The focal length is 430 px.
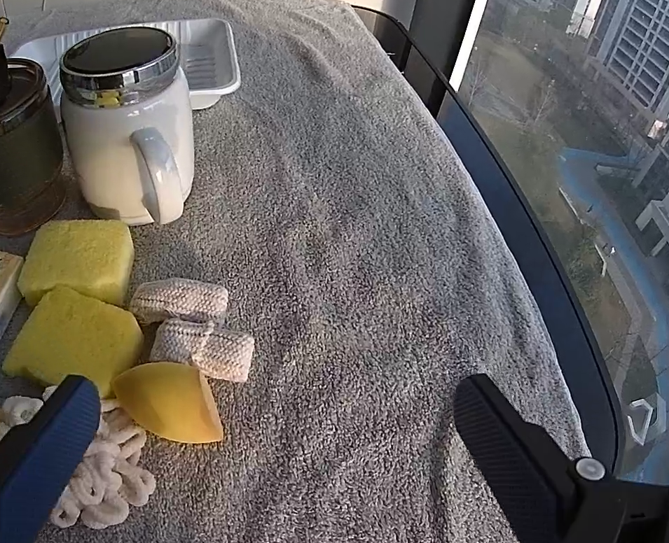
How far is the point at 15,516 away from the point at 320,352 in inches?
7.84

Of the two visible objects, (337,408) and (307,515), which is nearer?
(307,515)

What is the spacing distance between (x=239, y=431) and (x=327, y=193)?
7.50 inches

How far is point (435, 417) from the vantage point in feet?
0.768

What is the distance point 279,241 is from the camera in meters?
0.288

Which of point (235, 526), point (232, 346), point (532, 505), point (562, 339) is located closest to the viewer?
point (532, 505)

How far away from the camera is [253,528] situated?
181mm

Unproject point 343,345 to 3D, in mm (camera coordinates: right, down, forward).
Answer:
(6, 44, 253)

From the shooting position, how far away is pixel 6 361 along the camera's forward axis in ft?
0.581

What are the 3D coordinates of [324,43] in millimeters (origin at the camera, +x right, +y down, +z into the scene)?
(-5, -296, 503)

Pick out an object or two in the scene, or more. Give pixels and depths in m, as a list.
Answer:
- white tray (215,64): 0.415 m

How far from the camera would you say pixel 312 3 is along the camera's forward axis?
1.978 feet

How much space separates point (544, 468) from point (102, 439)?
0.185m

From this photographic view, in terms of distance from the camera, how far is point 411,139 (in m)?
0.395

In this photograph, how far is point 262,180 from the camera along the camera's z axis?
324 millimetres

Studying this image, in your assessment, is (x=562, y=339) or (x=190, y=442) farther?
(x=562, y=339)

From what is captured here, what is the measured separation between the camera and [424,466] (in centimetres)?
21.6

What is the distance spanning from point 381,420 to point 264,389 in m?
0.067
